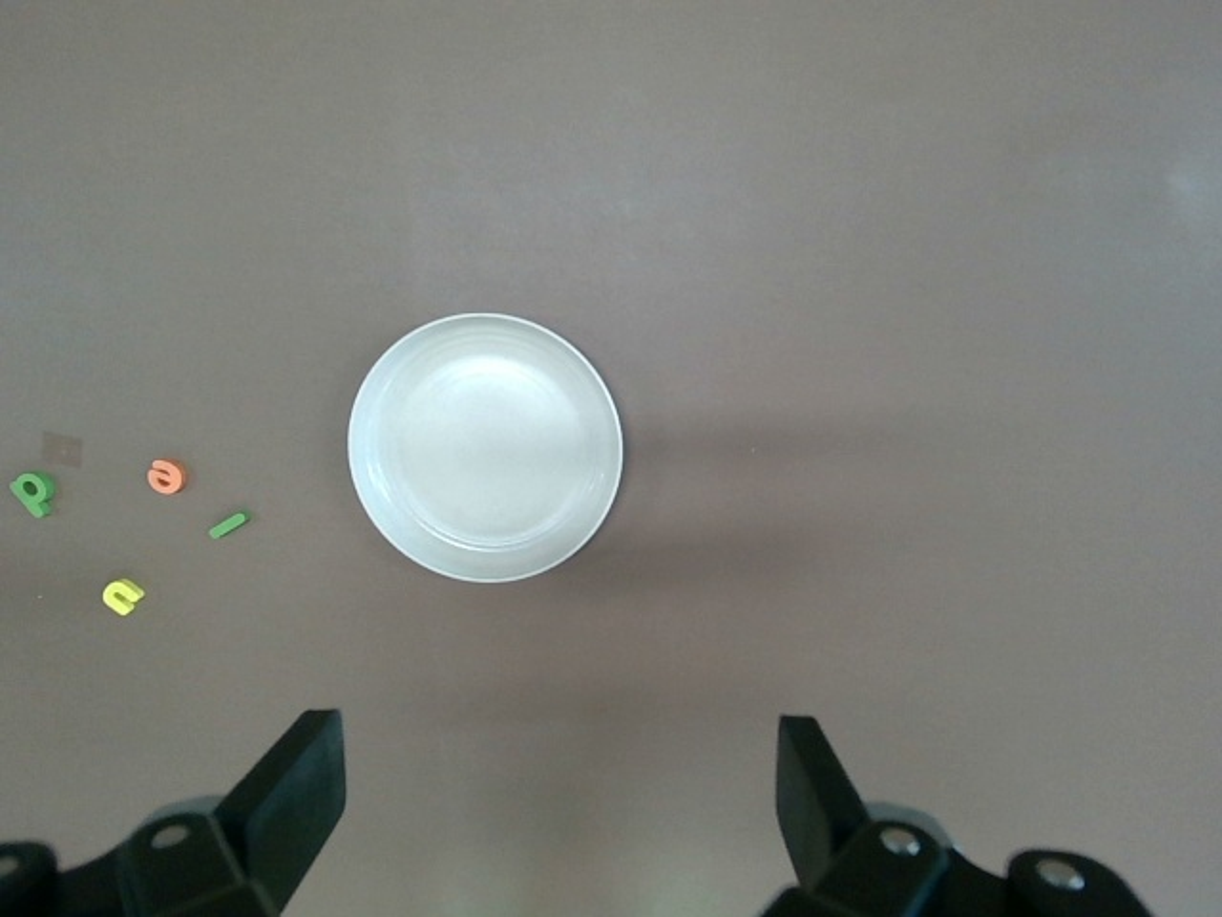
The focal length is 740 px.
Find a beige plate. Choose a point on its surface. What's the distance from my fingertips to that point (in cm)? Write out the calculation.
Where the fingertips would meet: pixel (567, 730), depth ≈ 16.4 cm
Beige plate: pixel (487, 446), depth ≈ 55.6 cm
Forward = object depth − fingertip depth = 55.6 − 16.4 = 39.2 cm
Right of the fingertips ≈ -8.5 cm
Down from the fingertips ≈ -7.1 cm
Total distance = √(forward² + right² + down²) = √(39.2² + (-8.5)² + (-7.1)²) = 40.7 cm
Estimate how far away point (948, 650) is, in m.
0.59
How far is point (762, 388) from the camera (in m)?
0.55
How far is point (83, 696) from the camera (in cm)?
60.1
